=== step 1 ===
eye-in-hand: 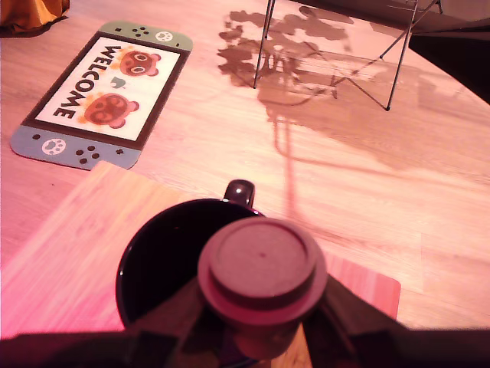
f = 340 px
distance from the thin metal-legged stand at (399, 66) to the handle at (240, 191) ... 1.67 metres
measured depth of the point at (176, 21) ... 1.81 metres
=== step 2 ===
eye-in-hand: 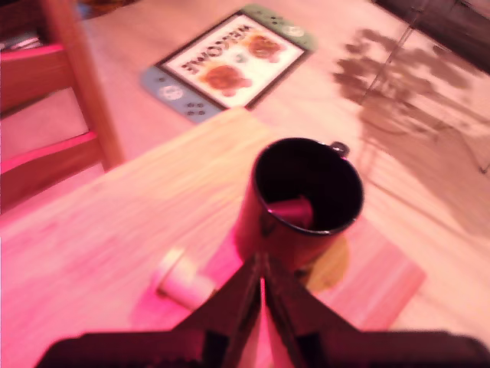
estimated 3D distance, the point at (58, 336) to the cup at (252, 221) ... 0.16 metres
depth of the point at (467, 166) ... 1.52 metres
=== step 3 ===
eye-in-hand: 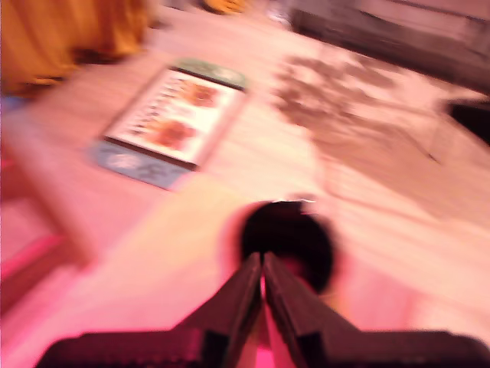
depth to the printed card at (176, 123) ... 1.58 metres
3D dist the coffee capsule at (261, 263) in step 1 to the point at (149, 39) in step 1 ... 1.83 metres
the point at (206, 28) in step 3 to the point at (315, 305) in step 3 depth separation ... 2.13 metres
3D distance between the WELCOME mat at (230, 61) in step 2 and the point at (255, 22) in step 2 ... 0.37 metres
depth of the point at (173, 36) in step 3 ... 2.10 metres
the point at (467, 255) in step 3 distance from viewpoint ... 1.28 metres
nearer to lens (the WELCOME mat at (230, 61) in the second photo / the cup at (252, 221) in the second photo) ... the cup
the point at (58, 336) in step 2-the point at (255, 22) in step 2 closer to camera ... the point at (58, 336) in step 2
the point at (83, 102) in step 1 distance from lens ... 1.37 metres
